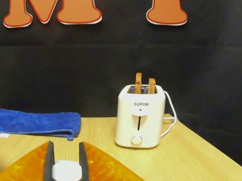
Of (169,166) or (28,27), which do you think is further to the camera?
(28,27)

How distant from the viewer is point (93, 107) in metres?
0.67

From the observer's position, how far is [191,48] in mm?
607

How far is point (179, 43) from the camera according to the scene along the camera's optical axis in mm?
601

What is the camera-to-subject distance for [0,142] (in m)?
0.43

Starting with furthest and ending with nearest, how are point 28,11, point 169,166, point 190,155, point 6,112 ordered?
1. point 6,112
2. point 28,11
3. point 190,155
4. point 169,166

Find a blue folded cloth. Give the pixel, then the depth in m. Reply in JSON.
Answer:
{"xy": [33, 122], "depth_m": 0.571}

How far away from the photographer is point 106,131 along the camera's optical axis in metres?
0.59

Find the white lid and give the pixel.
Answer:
(66, 173)

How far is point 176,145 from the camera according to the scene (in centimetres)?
47.2

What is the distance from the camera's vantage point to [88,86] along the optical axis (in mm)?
636

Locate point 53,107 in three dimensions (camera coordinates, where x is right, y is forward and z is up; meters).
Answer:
(-0.258, 0.650, -0.078)

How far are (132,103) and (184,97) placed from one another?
0.33 m

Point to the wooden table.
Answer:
(197, 179)

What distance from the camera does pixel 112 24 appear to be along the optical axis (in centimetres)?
56.4

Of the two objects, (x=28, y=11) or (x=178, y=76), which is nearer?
(x=28, y=11)

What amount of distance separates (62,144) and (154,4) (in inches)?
23.18

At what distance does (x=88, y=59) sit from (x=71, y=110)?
0.23 metres

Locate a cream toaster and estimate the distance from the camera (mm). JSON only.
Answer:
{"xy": [140, 116], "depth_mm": 443}

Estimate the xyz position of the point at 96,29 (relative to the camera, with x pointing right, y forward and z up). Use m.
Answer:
(-0.074, 0.566, 0.233)

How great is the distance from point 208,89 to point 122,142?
41.4cm
